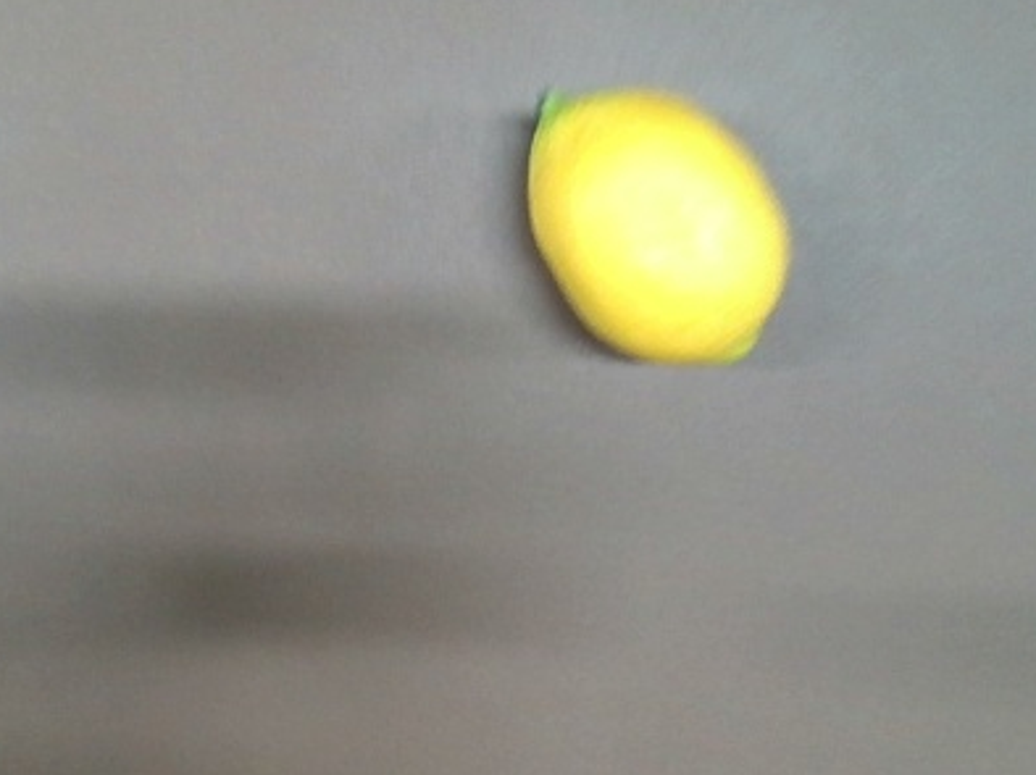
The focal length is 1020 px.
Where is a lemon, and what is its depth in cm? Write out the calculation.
Position in the image: (658, 214)
Edges: (658, 93), (658, 361)
Size in the image = 361 - 93 = 268 px
Physical size ≈ 7.1 cm
Distance from the camera = focal length · physical size / size in the image = 1020 · 7.1 / 268 = 27.0 cm
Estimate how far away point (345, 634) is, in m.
0.348
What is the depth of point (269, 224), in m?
0.325
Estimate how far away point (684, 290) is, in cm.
26.5
